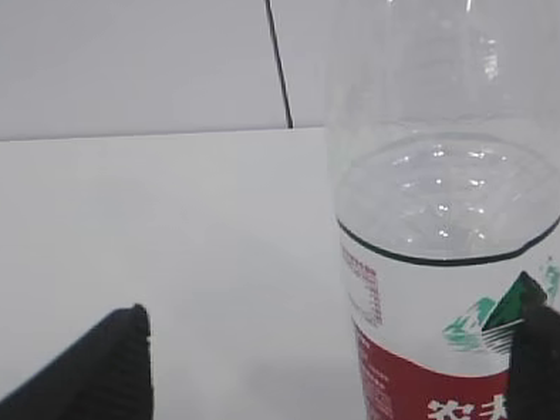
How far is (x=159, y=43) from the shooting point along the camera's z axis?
0.521 metres

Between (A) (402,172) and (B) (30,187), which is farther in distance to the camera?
(B) (30,187)

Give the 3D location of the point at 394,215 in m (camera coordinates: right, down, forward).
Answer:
(0.029, 0.001, 0.173)

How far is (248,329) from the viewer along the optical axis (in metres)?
0.360

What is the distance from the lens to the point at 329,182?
1.497ft

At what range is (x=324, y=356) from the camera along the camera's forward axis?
13.15 inches

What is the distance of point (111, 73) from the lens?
54.6 cm

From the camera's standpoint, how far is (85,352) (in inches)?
3.88

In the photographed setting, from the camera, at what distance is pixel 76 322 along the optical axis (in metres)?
0.392

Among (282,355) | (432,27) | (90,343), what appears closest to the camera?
(90,343)

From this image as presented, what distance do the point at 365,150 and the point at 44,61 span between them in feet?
1.467

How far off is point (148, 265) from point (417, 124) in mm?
287

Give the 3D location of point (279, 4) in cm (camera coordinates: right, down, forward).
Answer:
(0.0, -14.2, 48.3)

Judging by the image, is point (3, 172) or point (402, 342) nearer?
point (402, 342)

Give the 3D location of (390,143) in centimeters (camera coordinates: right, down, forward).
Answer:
(2.6, -1.6, 16.4)

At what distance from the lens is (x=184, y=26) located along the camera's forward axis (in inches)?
20.00

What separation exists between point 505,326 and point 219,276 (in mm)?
237

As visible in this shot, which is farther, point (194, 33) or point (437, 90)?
point (194, 33)

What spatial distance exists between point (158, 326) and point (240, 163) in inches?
6.32

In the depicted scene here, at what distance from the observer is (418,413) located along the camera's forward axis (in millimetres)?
210

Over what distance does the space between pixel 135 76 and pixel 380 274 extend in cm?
40.1

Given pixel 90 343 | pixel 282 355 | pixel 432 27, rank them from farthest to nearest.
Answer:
pixel 282 355, pixel 432 27, pixel 90 343

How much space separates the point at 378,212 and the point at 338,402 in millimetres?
159
